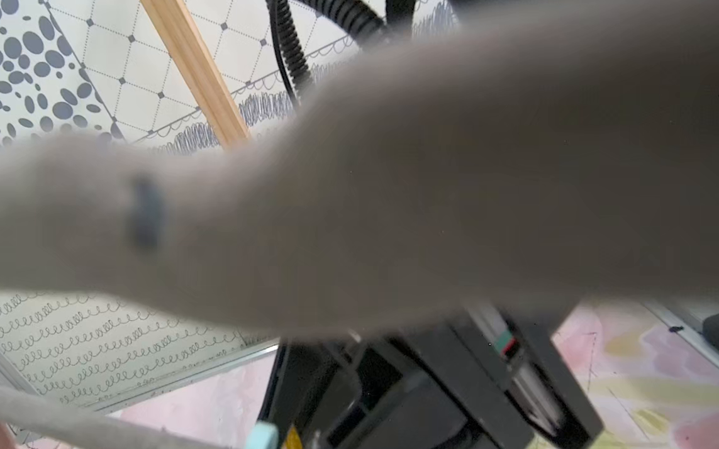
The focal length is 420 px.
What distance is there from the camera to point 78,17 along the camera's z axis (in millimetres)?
361

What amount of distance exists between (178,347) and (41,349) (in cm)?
19.4

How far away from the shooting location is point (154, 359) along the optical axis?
0.556 metres

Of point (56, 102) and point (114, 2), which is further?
point (56, 102)

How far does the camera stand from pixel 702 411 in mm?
331

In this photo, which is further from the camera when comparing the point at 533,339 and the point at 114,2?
the point at 114,2

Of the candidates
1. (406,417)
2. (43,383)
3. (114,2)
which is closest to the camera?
(406,417)

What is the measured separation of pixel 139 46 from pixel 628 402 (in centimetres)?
49.2

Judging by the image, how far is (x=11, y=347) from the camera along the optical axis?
0.501 meters

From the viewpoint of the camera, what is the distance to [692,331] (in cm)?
37.9

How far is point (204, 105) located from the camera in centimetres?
35.3

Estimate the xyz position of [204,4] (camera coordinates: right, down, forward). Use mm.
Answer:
(-148, -196, 383)

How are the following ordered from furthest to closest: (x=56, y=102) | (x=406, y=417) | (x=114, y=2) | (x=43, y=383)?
1. (x=43, y=383)
2. (x=56, y=102)
3. (x=114, y=2)
4. (x=406, y=417)

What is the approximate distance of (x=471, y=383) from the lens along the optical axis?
0.103 m

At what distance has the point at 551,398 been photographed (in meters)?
0.131

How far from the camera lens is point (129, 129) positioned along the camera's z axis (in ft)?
1.362

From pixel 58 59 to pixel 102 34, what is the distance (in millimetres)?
53

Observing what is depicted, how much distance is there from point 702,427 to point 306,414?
301 mm

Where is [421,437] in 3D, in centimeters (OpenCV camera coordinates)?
(1.4, 4.8, 10.6)

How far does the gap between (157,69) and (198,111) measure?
5.5cm

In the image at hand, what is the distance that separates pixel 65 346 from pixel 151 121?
340mm

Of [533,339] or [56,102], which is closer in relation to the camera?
[533,339]

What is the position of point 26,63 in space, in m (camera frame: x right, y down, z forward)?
(-0.331, -0.152, 0.365)
